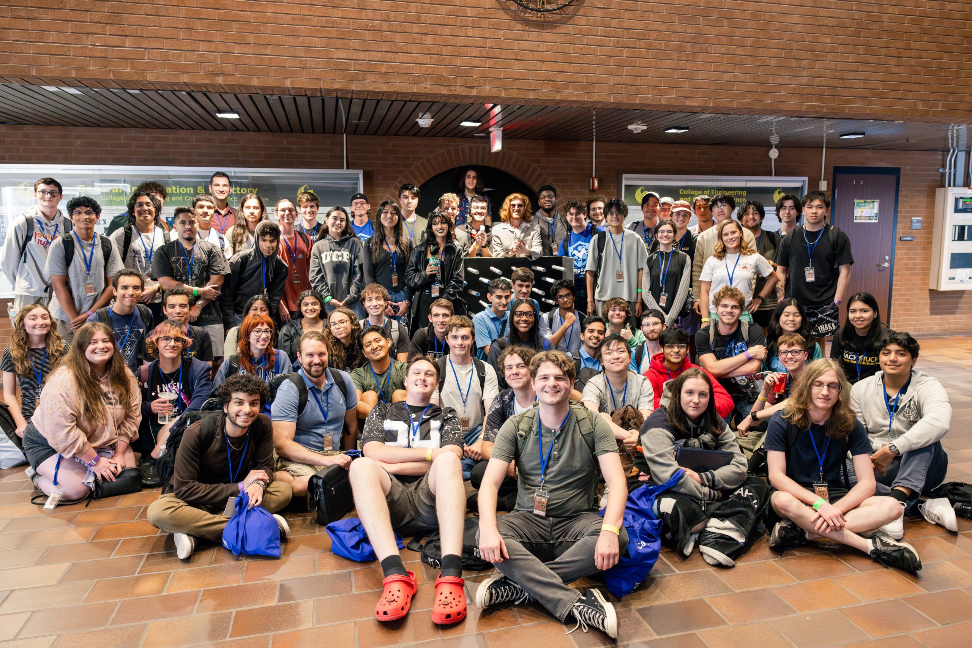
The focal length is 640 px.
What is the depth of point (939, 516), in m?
3.80
